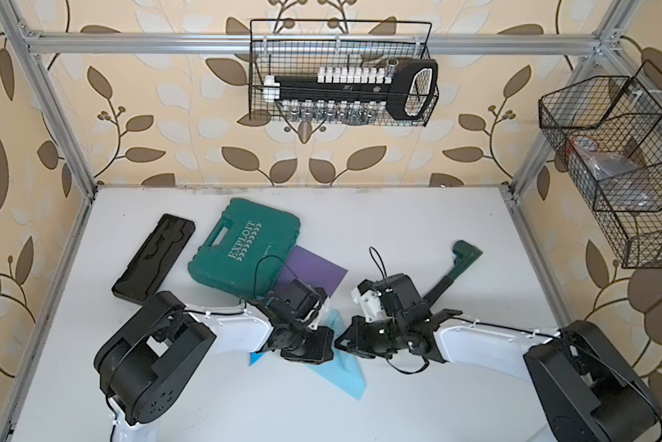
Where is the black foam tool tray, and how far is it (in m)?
(146, 274), 1.037 m
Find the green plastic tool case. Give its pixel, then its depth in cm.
(247, 252), 103.0 cm
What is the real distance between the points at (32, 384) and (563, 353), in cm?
91.3
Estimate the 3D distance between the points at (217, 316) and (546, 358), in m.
0.378
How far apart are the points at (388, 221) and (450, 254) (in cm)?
18.4
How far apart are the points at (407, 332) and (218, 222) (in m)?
0.557
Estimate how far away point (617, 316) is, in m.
0.905
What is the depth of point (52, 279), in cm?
110.6
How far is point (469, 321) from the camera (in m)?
0.627
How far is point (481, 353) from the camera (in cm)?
59.1
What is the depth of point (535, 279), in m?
1.038
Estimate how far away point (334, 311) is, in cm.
99.2
